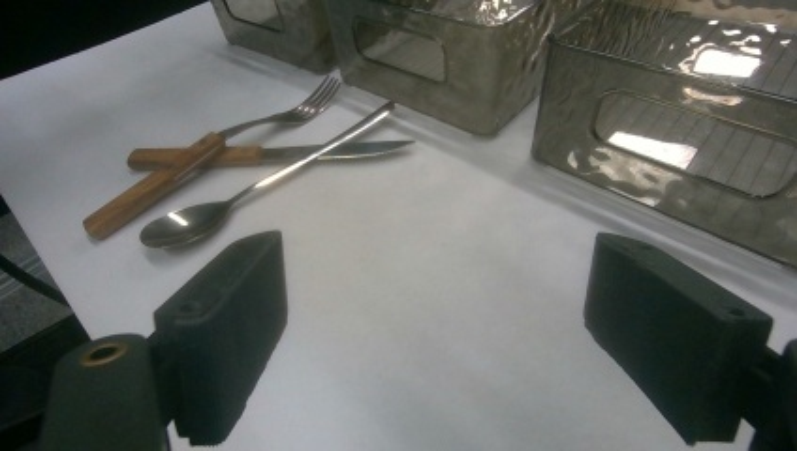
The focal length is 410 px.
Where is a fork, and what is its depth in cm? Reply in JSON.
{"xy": [168, 179], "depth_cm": 26.2}
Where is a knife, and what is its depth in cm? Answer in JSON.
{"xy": [241, 155], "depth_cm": 27.9}
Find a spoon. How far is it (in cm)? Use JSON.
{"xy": [194, 220], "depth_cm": 24.0}
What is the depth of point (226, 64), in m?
0.391
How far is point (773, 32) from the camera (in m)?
0.331
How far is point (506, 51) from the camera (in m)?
0.235
